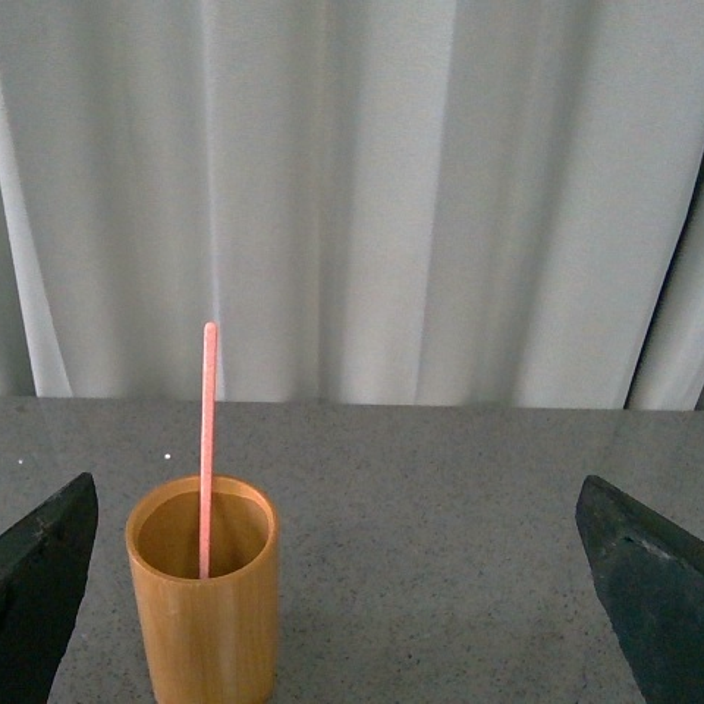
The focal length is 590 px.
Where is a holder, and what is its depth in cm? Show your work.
Location: (206, 602)
Edges: (135, 589), (277, 589)
Apparent size = 277 - 135 = 142 px
Physical size ≈ 7.5 cm
Distance from the camera = focal length · physical size / apparent size = 590 · 7.5 / 142 = 31.2 cm
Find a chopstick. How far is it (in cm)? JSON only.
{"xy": [207, 440], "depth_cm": 33.6}
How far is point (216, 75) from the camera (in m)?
0.469
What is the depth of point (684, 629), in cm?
7.5
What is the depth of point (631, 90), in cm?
48.0
